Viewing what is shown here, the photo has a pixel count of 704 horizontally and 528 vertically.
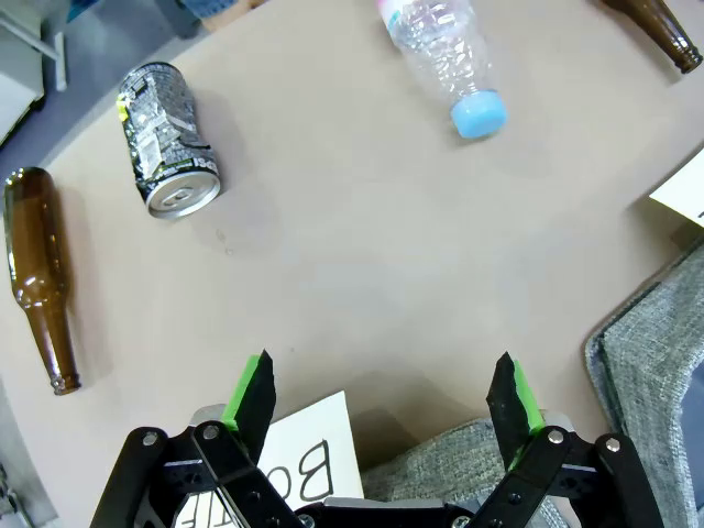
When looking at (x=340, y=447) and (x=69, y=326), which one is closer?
(x=340, y=447)

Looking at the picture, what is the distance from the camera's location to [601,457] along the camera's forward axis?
0.08 meters

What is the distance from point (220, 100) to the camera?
0.892 ft

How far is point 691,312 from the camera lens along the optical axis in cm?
14.5

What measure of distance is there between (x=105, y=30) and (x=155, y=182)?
1.80 m

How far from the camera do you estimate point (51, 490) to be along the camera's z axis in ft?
0.90

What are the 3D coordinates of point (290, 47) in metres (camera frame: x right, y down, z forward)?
(-0.046, -0.168, 0.267)

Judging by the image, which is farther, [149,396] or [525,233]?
[149,396]

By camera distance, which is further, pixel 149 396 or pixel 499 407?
pixel 149 396

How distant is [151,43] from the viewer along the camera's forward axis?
1.25 metres

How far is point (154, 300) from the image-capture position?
10.44 inches

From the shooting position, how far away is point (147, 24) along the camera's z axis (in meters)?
1.27

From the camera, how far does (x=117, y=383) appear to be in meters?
0.27

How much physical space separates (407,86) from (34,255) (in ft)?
1.03

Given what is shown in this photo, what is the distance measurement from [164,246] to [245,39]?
0.18 m

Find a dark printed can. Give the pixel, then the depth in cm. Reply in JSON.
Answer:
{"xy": [168, 138], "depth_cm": 22.7}

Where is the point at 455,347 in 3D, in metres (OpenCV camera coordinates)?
(0.062, 0.046, 0.231)

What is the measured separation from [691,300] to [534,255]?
0.335 ft
